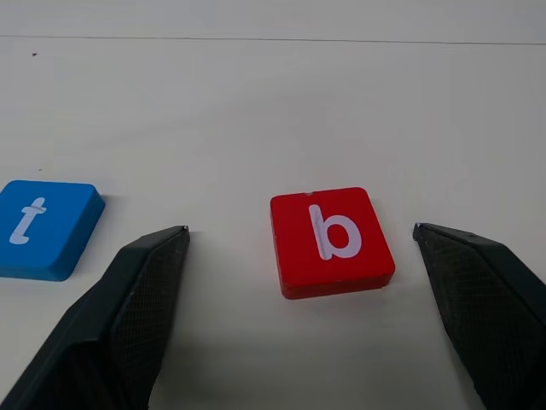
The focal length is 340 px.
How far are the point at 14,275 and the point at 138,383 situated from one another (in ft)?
0.192

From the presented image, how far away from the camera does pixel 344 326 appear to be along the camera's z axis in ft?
0.299

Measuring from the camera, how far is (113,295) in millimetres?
62

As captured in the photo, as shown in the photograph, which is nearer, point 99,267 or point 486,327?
point 486,327

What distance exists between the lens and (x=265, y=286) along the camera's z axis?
9.9 centimetres

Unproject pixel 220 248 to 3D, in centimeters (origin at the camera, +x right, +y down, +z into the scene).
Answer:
(-1.5, 1.4, 10.5)

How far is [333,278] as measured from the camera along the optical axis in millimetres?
87

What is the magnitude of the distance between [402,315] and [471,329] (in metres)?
0.021

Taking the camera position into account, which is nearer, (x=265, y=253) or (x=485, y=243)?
(x=485, y=243)

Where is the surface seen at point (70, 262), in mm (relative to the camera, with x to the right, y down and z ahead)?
(-58, 17, 98)

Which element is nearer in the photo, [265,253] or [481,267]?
[481,267]

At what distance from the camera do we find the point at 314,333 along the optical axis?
0.090 m

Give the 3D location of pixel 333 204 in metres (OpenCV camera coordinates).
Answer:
(0.019, 0.000, 0.101)

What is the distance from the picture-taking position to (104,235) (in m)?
0.107

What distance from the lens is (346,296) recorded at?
0.315ft

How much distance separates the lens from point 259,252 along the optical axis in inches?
4.14

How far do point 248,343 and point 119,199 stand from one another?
6.6 cm

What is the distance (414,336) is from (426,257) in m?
0.022

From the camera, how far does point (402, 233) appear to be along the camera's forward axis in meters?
0.108
